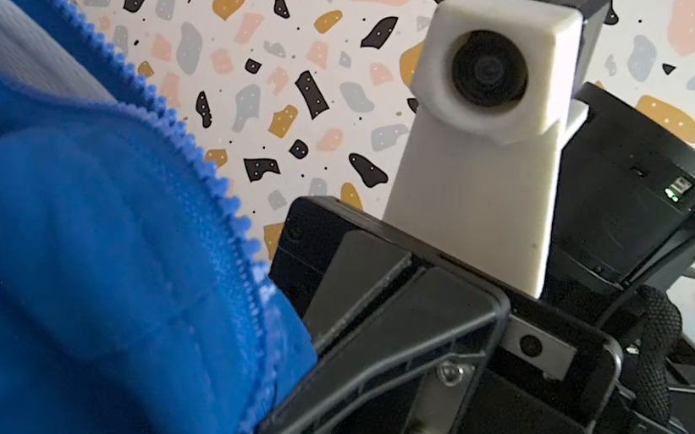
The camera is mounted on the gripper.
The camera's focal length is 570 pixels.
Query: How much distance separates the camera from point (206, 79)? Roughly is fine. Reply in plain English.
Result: The scene depth at point (206, 79) is 72 centimeters.
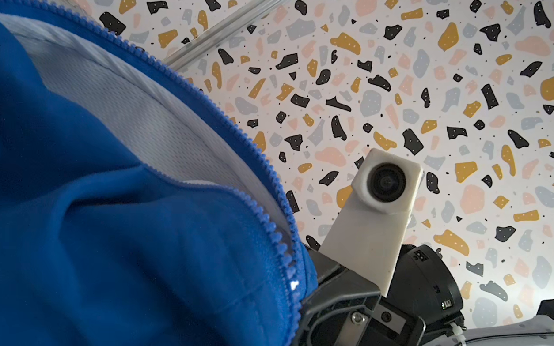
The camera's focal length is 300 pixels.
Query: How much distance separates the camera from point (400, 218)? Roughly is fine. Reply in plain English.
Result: The scene depth at point (400, 218) is 18 centimeters.
